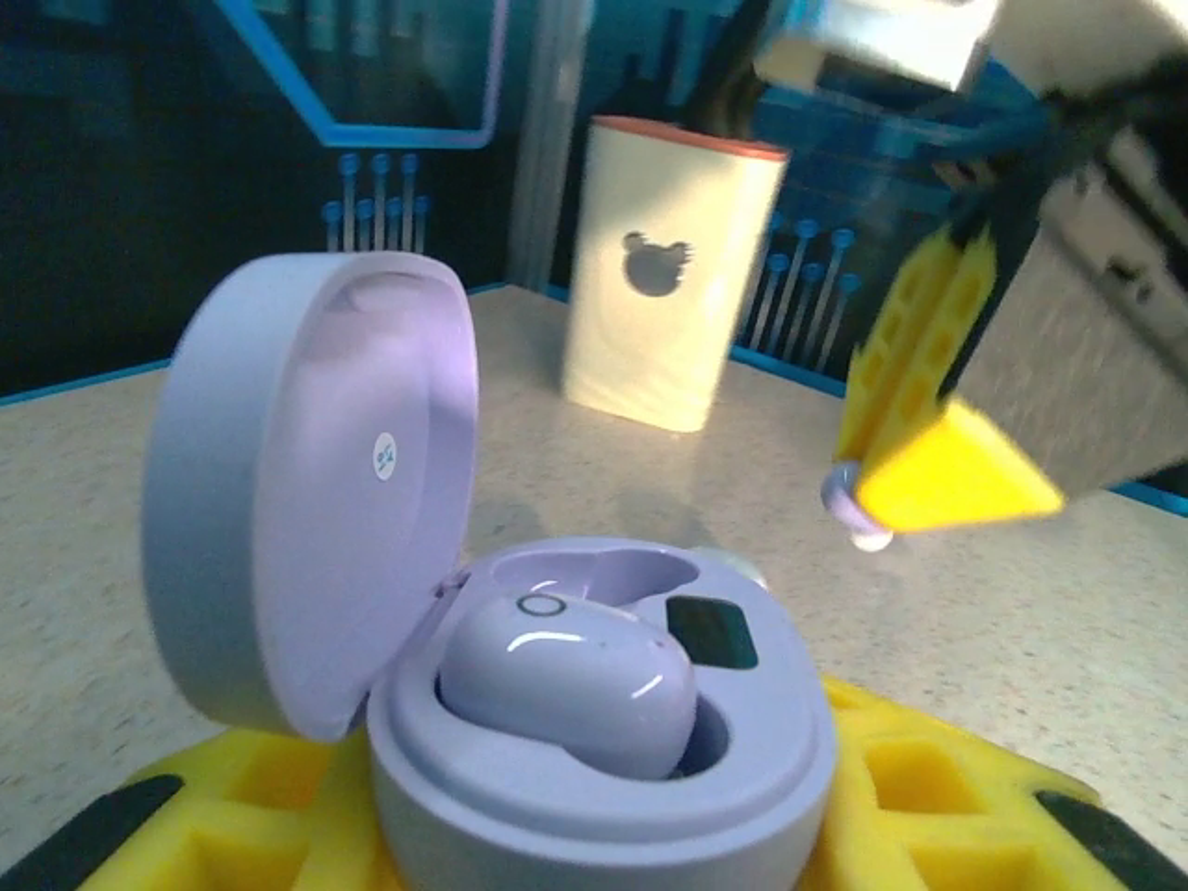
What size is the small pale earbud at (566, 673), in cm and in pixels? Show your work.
True span ≈ 2.0 cm
Edges: (454, 632), (692, 720)
Span in pixels = √((692 − 454)² + (720 − 632)²) = 254 px
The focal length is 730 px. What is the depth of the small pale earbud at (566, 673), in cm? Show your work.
Depth = focal length × true span ÷ span in pixels = 730 × 2.0 ÷ 254 = 5.7 cm
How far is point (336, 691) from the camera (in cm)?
6.1
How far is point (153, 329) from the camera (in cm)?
52.4
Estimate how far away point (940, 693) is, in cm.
33.3
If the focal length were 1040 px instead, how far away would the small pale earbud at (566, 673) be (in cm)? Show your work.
Depth = focal length × true span ÷ span in pixels = 1040 × 2.0 ÷ 254 = 8.2 cm
